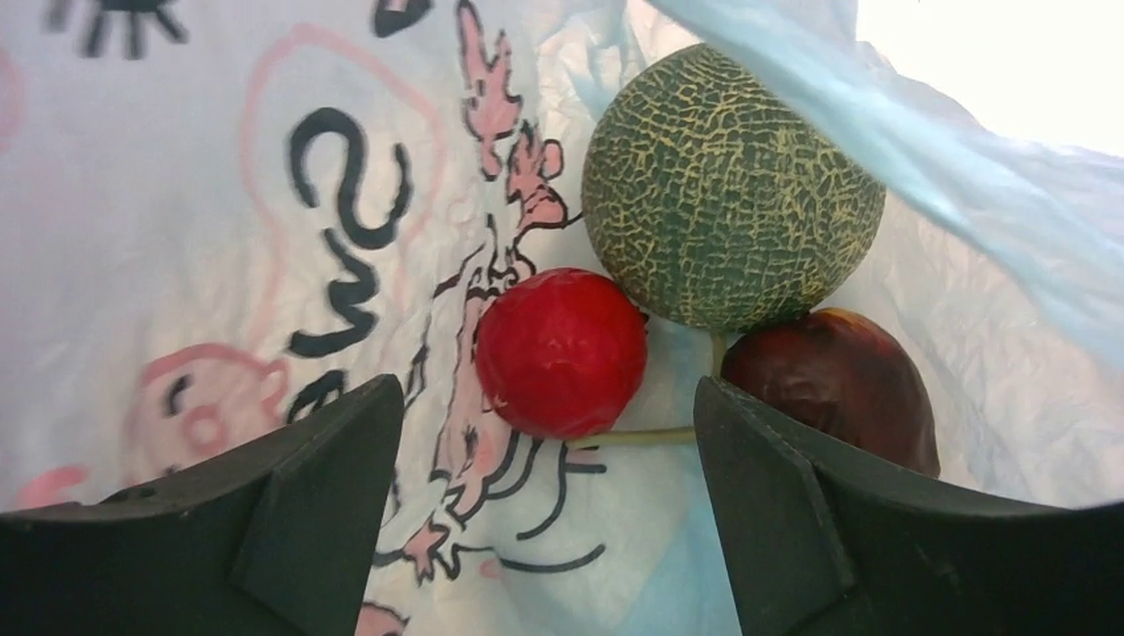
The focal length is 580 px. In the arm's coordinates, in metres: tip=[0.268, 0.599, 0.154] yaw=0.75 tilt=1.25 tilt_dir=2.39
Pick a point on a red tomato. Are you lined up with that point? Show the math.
Red tomato: pixel (560, 337)
Spot straight below the gripper: (602, 458)
Error right in the image ≈ -0.008 m
Error up in the image ≈ 0.038 m
Image right, in the arm's axes = (cos(yaw), sin(yaw)) = (cos(0.75), sin(0.75)) = (0.732, 0.682)
Image up, in the arm's axes = (-sin(yaw), cos(yaw)) = (-0.682, 0.732)
Move = error right · image right + error up · image up = -0.008 · (0.732, 0.682) + 0.038 · (-0.682, 0.732) = (-0.032, 0.022) m
New position = tip + move = (0.268, 0.599) + (-0.032, 0.022) = (0.236, 0.621) m
Length of the move = √((-0.032)² + 0.022²) = 0.039 m
Lined up (within 0.02 m)? 0.039 ≥ 0.02, so no
